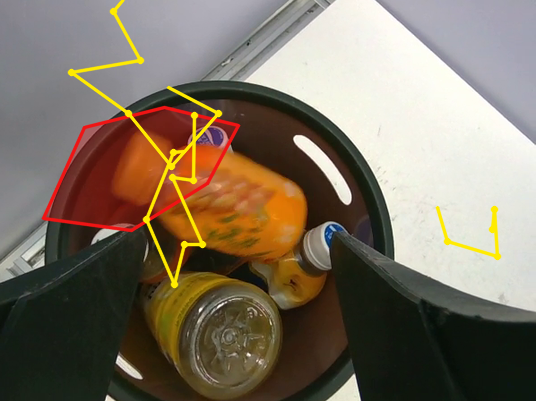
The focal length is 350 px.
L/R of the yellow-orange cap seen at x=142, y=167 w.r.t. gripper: left
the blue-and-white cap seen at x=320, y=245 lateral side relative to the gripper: right
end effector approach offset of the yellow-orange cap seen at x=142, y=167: 6.1cm
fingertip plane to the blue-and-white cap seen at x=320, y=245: 4.1cm
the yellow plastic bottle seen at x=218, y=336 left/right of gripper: left
